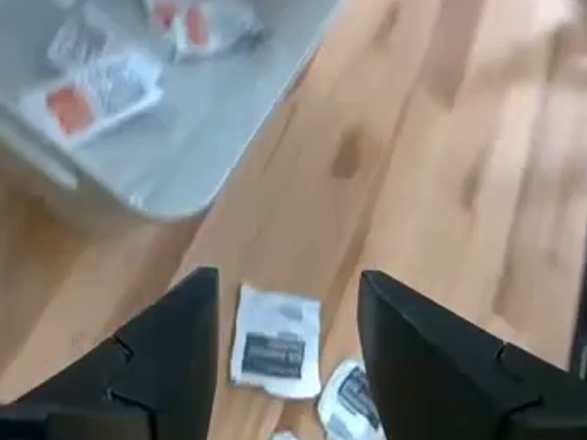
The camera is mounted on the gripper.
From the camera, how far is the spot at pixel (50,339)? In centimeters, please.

It's 23.2cm away.

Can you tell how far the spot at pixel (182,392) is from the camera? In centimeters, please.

I'd estimate 7.0cm.

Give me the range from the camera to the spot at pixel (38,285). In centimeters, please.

About 23.4cm from the camera.

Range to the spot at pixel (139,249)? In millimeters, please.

I'd say 264mm.

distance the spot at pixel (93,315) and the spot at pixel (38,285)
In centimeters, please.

~2.8cm

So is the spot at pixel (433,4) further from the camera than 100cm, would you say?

No.

